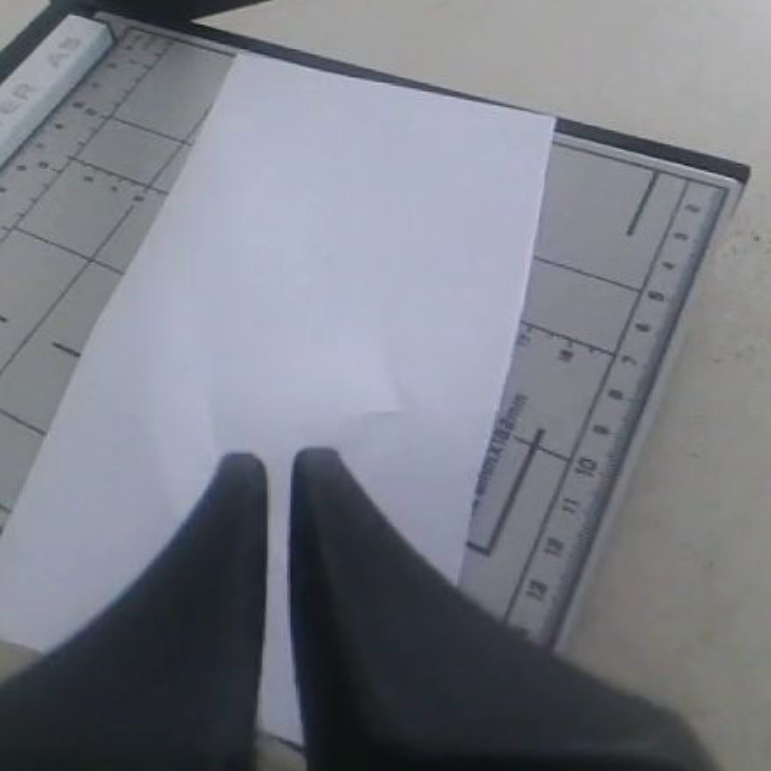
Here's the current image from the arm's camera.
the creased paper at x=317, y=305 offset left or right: Right: 0.008 metres
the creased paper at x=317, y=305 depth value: 0.216 metres
